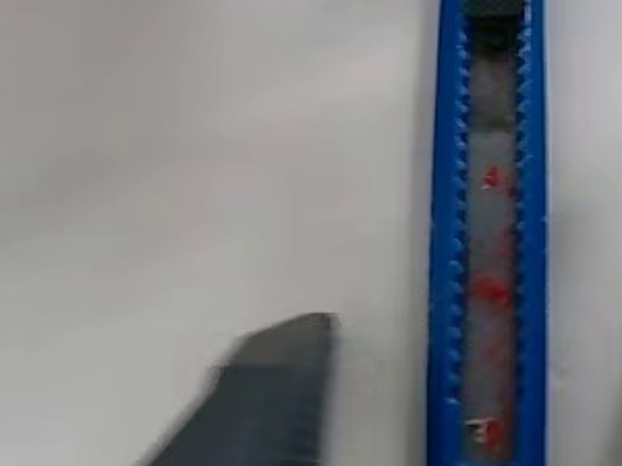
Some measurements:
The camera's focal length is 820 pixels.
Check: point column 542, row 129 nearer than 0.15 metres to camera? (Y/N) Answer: Y.
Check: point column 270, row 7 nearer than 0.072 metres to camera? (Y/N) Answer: N.
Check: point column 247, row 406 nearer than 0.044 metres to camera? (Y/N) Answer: N.
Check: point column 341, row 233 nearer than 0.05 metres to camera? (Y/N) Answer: N.
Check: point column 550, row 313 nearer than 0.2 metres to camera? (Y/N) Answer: Y.
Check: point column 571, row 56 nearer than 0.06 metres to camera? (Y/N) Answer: N.
